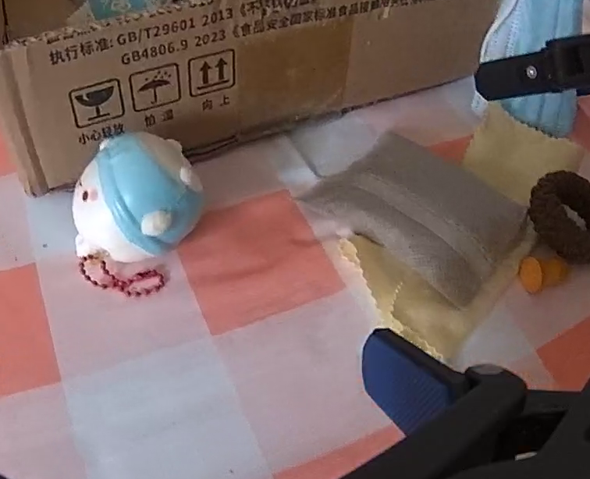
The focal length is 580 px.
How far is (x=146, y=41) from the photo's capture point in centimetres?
20.2

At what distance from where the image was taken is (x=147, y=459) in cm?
17.4

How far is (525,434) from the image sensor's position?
89 mm

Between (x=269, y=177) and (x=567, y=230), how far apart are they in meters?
0.134

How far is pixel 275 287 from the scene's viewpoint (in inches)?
8.73

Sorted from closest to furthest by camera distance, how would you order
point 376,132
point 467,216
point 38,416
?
point 38,416 < point 467,216 < point 376,132

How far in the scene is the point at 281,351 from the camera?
0.204m

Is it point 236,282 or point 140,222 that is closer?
point 140,222

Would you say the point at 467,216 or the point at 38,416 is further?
the point at 467,216

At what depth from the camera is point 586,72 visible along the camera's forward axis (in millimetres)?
190

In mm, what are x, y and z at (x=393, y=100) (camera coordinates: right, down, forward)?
(54, -72, 299)

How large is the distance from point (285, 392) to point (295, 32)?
143 mm

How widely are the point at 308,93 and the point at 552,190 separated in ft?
0.391

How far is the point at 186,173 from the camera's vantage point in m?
0.201

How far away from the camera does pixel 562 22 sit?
25.7 centimetres

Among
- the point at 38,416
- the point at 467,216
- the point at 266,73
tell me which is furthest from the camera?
the point at 266,73

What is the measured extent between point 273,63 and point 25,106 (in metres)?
0.105

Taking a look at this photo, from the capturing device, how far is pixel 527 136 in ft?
0.833

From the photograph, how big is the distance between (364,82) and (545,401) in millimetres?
210

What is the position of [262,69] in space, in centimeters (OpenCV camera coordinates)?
(-1.2, -7.1, 23.9)

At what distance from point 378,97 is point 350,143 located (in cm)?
3.3

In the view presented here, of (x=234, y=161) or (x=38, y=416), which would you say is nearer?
(x=38, y=416)

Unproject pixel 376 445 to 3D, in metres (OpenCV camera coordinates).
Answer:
(0.029, 0.067, 0.183)
